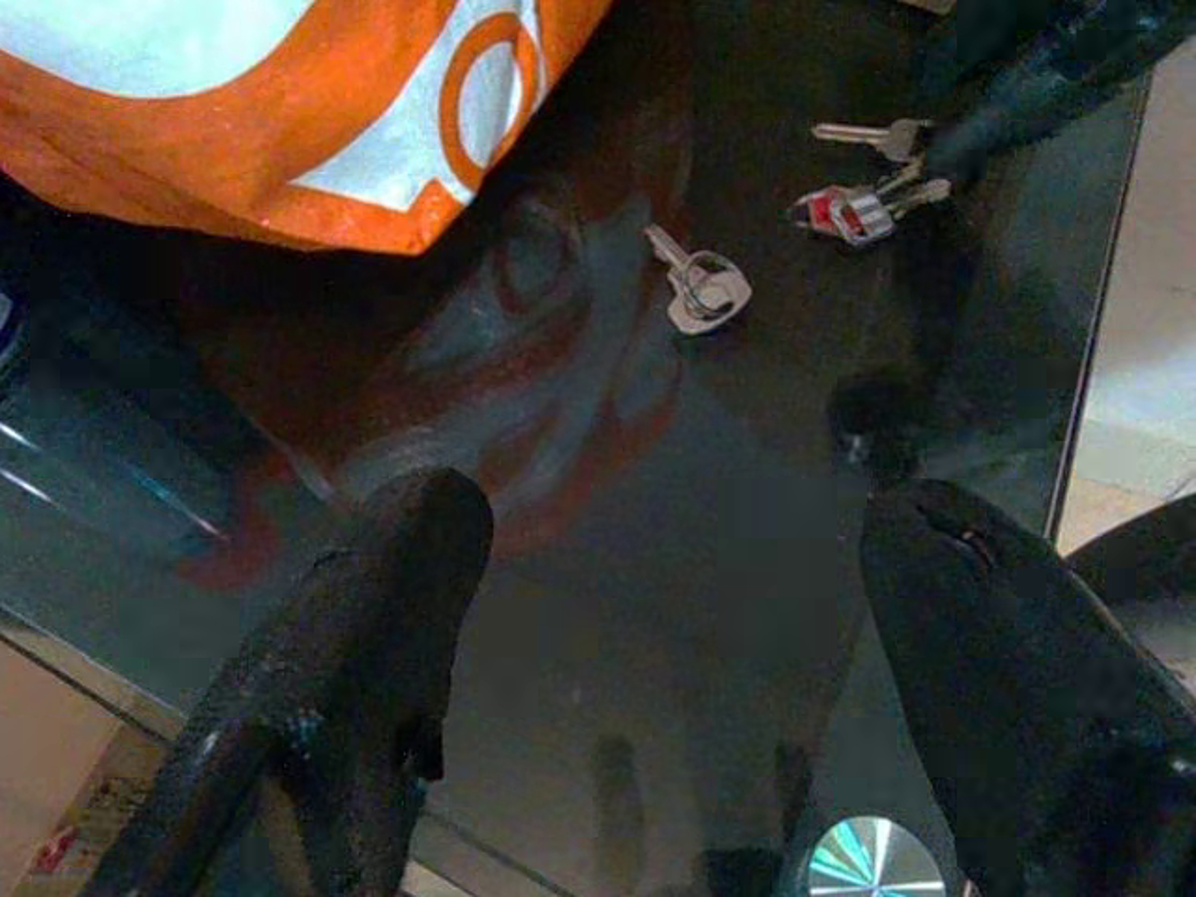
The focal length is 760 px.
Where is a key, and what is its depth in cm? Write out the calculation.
Pixel: (894, 141)
Edge pixels: (819, 140), (918, 140)
Size in the image = 918 - 819 = 99 px
True size ≈ 3.4 cm
Depth = focal length × true size / size in the image = 760 × 3.4 / 99 = 26.1 cm
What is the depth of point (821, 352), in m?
0.238
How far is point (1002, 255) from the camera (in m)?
0.242
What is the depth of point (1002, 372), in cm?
22.8
